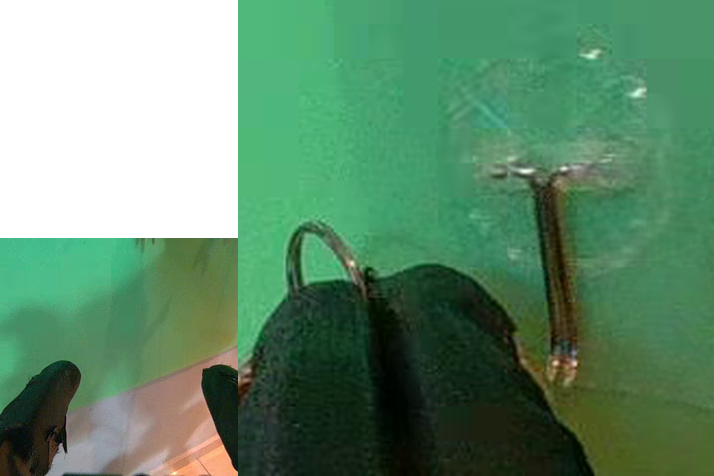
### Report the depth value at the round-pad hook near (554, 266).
Around 10.1 cm

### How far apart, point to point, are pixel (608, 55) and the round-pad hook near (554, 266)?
Around 2.4 cm

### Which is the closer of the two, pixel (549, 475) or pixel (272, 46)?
Pixel (549, 475)

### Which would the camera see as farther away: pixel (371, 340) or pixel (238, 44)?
Pixel (238, 44)

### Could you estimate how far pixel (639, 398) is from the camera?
Around 10.3 cm

